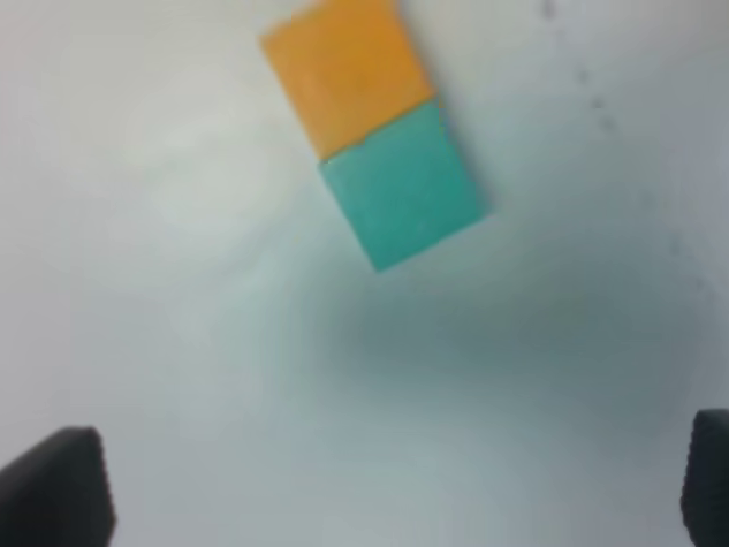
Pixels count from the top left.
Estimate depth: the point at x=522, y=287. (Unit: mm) 262 millimeters
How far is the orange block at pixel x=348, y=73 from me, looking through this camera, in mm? 245 millimeters
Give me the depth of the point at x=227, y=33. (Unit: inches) 9.5 inches
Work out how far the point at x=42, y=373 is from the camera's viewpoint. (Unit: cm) 26.4 centimeters
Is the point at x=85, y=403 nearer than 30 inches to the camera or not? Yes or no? yes
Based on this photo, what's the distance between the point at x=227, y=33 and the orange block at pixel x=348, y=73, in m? 0.043 meters
